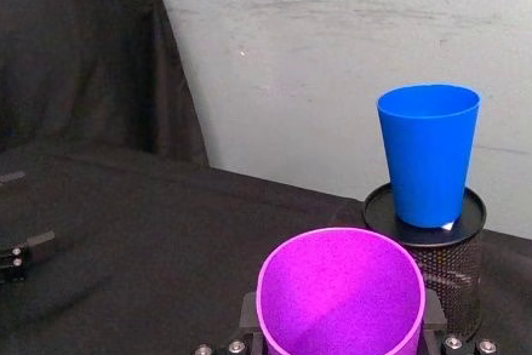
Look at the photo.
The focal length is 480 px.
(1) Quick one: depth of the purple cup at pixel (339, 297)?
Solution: The purple cup at pixel (339, 297) has a depth from the camera of 0.175 meters.
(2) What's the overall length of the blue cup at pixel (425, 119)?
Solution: End to end, the blue cup at pixel (425, 119) spans about 0.096 meters.
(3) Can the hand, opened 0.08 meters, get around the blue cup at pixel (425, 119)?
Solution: Yes.
